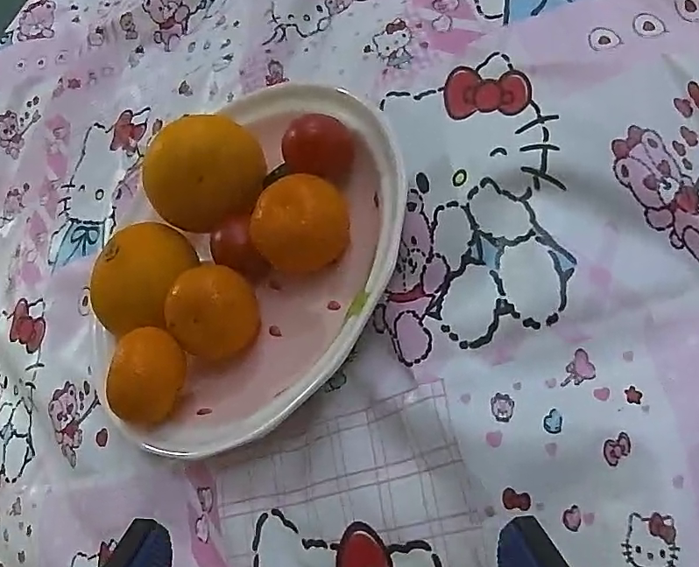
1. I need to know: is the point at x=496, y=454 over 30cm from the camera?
No.
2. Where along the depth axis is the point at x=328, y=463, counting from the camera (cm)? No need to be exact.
Approximately 20cm.
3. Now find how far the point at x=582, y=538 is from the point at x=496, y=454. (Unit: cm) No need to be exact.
About 4cm apart.
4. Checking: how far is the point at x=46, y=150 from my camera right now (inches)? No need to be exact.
It's about 16in away.
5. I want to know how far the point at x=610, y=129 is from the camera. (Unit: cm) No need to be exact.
Looks like 18cm.
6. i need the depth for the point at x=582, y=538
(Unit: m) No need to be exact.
It's 0.14m away.
